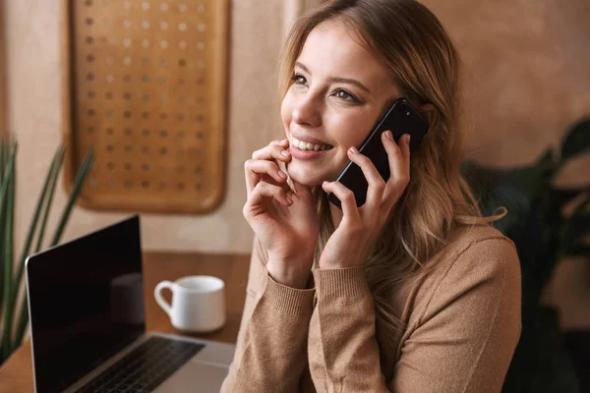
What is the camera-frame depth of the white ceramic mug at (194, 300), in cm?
127.9
